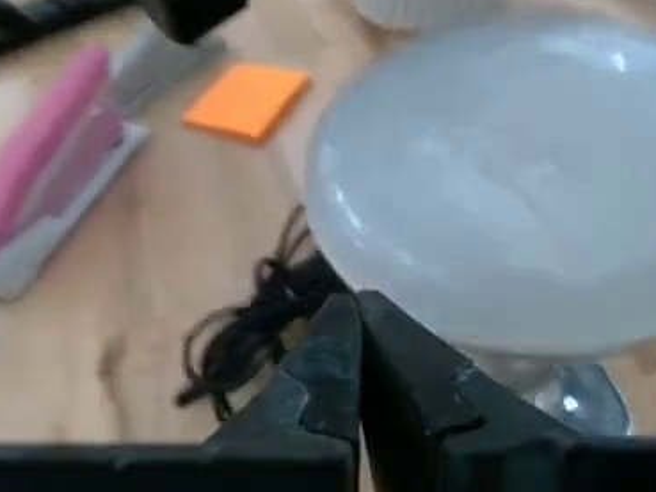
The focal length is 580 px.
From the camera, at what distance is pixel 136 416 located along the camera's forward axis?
290mm

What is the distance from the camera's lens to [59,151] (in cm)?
36.6

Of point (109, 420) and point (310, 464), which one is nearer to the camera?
point (310, 464)

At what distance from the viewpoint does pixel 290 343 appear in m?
0.300

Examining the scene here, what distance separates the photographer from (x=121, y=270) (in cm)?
35.8

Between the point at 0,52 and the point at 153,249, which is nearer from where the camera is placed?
the point at 153,249

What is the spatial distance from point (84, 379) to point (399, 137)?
243mm

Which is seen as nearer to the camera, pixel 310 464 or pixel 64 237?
pixel 310 464

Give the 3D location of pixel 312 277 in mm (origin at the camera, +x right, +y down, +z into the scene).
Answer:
(-9, 17, 309)

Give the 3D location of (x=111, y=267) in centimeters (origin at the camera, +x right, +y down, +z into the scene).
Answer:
(-13.8, 1.3, 36.2)

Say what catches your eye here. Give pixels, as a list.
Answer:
- bulb [548, 176]

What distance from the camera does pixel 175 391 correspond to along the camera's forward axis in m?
0.295

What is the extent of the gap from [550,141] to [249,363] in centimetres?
19.5

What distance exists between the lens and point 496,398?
6.6 centimetres

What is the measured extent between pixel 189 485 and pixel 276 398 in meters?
0.033

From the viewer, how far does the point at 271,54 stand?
0.484 meters

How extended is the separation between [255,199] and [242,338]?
0.349ft

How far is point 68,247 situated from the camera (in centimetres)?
38.1
